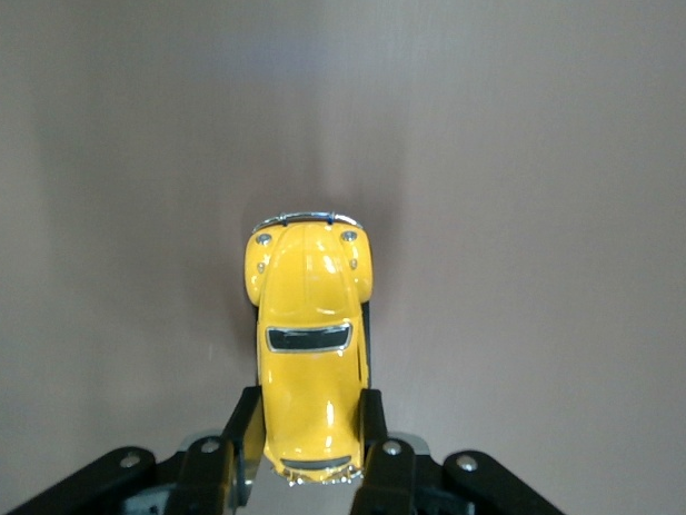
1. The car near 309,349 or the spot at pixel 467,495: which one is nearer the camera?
The spot at pixel 467,495.
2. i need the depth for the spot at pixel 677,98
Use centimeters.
Roughly 16.8 cm.
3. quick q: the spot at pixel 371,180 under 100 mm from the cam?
No.
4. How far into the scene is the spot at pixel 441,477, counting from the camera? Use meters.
Roughly 0.110 m.
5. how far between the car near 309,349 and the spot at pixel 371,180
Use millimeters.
Roughly 68 mm.
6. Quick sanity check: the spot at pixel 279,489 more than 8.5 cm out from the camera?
Yes.
